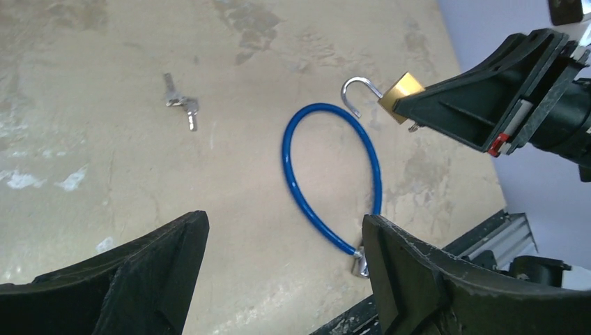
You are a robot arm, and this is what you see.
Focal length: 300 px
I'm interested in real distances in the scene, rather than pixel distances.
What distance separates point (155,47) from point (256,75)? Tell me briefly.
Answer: They're about 12.7 centimetres apart.
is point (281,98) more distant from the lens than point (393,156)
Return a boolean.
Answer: false
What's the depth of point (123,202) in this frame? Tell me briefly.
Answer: It's about 30.0 centimetres away.
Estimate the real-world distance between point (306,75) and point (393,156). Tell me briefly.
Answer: Estimated: 20.7 centimetres.
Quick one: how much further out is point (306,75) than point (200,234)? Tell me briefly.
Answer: Something like 32.3 centimetres.
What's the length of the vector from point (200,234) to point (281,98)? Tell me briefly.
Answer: approx 32.0 centimetres
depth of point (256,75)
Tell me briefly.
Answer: I'd say 41.4 centimetres.
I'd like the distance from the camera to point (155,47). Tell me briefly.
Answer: 35.0 centimetres.
